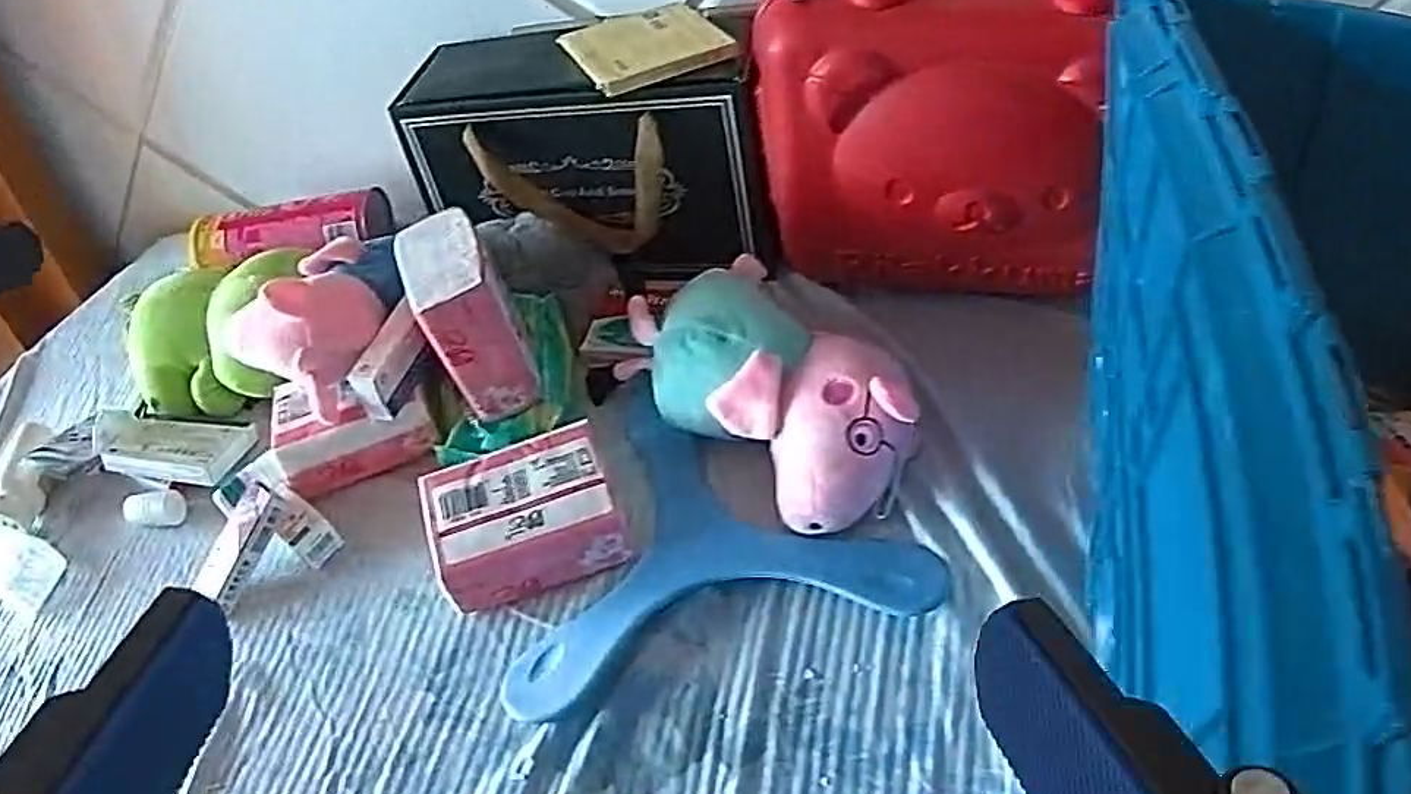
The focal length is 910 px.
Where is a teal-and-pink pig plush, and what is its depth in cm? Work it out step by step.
Position in the image: (737, 364)
Edges: (675, 297), (892, 488)
Apparent size = √((892 − 675)² + (488 − 297)²) = 289 px
True size ≈ 18.4 cm
Distance = focal length × true size / apparent size = 910 × 18.4 / 289 = 57.9 cm
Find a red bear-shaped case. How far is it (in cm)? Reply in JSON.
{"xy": [932, 93], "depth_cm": 51.9}
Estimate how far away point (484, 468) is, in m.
0.567
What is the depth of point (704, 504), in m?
0.562
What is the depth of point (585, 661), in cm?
48.9
